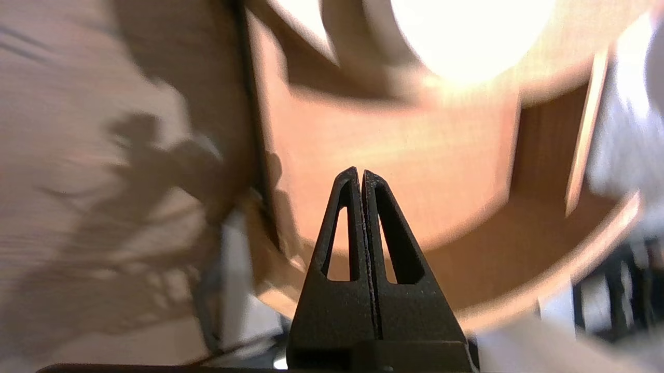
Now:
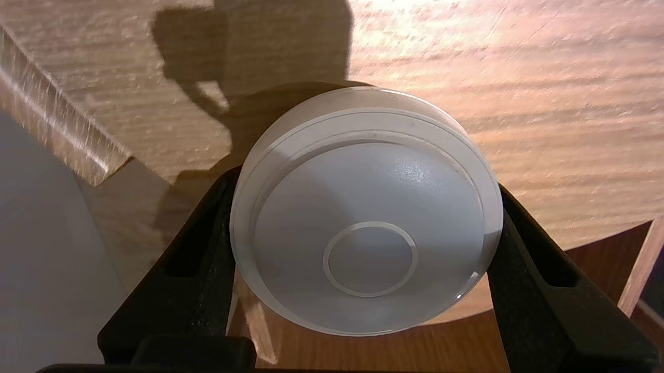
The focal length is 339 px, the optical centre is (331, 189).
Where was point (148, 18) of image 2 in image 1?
out of view
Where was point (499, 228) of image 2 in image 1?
out of view
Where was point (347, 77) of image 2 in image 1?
out of view
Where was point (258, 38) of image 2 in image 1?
out of view
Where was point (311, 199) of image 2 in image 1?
out of view
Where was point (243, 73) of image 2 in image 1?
out of view
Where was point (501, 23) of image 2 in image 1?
out of view
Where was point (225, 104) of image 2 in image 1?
out of view
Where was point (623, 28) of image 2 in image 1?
out of view
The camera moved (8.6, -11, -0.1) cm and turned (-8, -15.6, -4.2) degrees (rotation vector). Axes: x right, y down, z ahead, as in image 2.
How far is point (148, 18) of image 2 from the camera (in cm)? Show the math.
In image 1: out of view, so can't triangulate
Depth ≈ 11.5 cm
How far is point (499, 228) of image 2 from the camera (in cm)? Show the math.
In image 1: out of view, so can't triangulate
Depth ≈ 9.7 cm
